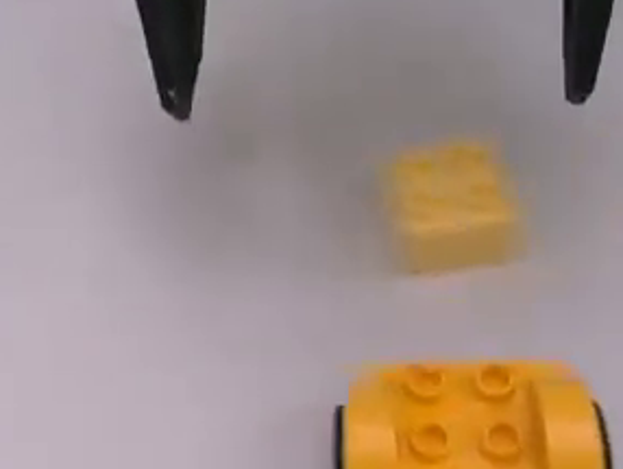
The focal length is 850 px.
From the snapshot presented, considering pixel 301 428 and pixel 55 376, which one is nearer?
pixel 301 428

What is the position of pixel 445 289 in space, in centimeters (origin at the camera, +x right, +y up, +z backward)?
(4.0, -1.7, -26.2)

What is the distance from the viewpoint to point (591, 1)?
19.9 cm

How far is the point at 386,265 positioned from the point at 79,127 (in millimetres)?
144

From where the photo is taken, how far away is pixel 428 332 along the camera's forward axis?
0.252 metres

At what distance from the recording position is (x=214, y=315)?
0.264m

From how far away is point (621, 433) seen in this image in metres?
0.225

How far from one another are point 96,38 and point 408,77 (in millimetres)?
144

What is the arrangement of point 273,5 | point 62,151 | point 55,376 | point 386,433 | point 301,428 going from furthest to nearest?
point 273,5 → point 62,151 → point 55,376 → point 301,428 → point 386,433

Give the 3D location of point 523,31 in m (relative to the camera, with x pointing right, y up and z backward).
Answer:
(0.080, 0.078, -0.343)

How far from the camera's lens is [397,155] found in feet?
0.912

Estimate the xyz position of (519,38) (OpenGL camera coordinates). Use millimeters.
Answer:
(78, 74, -340)

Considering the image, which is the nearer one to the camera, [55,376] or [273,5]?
[55,376]

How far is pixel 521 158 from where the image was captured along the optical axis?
29.6cm

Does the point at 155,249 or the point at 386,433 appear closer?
the point at 386,433

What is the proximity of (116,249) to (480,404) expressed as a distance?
0.138 m

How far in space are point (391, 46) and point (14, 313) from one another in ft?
0.588

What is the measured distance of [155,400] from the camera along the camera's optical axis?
245 millimetres

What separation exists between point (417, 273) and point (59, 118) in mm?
166

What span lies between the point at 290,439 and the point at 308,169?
0.107 m

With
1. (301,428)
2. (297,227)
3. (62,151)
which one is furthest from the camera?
(62,151)

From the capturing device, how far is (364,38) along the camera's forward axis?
35.3 cm

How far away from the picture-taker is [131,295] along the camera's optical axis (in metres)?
0.273
